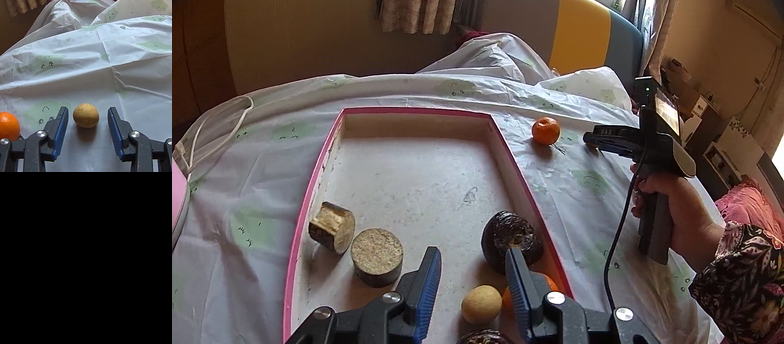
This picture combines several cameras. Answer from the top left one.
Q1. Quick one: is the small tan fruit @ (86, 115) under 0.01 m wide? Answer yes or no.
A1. No

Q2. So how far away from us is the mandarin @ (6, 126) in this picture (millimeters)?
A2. 110 mm from the camera.

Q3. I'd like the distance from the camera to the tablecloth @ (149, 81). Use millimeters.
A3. It's about 139 mm away.

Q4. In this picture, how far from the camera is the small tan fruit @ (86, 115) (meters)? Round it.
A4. 0.11 m or so.

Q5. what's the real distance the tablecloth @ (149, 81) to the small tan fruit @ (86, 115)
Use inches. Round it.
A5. About 3 in apart.

